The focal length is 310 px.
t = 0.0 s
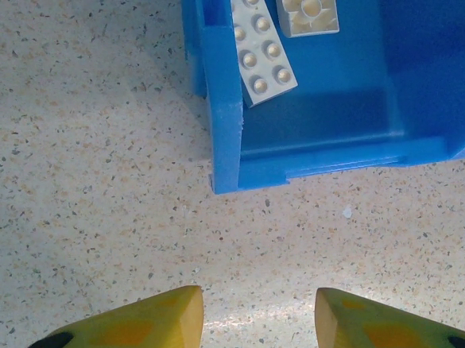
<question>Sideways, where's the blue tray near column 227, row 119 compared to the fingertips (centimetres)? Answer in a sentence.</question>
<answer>That's 1.1cm to the left.</answer>
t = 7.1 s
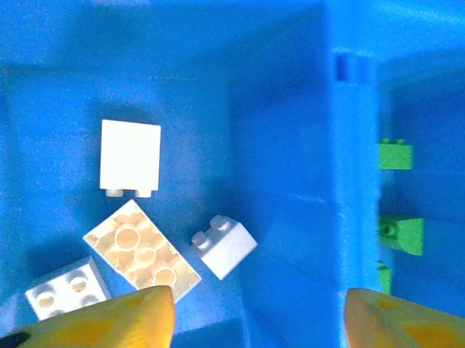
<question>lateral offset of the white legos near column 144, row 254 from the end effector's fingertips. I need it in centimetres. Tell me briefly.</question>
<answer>From here, 6.5cm to the left.</answer>
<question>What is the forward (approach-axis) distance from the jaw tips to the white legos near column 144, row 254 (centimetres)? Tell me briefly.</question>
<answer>Something like 7.2cm.</answer>
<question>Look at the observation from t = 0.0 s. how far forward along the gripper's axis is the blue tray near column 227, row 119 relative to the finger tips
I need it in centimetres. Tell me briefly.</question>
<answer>Approximately 3.9cm.</answer>
